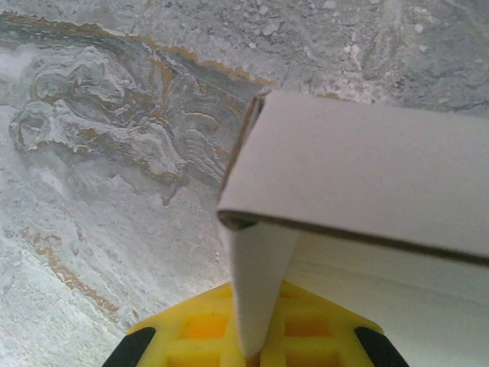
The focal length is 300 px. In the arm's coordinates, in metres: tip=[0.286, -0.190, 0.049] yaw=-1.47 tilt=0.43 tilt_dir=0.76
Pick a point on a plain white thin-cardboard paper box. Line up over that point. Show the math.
Plain white thin-cardboard paper box: at (355, 202)
Spot straight below the gripper: (275, 257)
Error right in the picture ≈ 0.026 m
Error up in the picture ≈ 0.039 m
Picture right, in the arm's axes = (cos(yaw), sin(yaw)) = (cos(-1.47), sin(-1.47)) = (0.101, -0.995)
Picture up, in the arm's axes = (-sin(yaw), cos(yaw)) = (0.995, 0.101)
Move = error right · picture right + error up · picture up = 0.026 · (0.101, -0.995) + 0.039 · (0.995, 0.101) = (0.041, -0.022) m
Target = tip + move = (0.286, -0.190) + (0.041, -0.022) = (0.327, -0.212) m
Length of the move = √(0.041² + (-0.022)²) = 0.047 m
Lined up to begin with (within 0.02 m)? 0.047 ≥ 0.02, so no
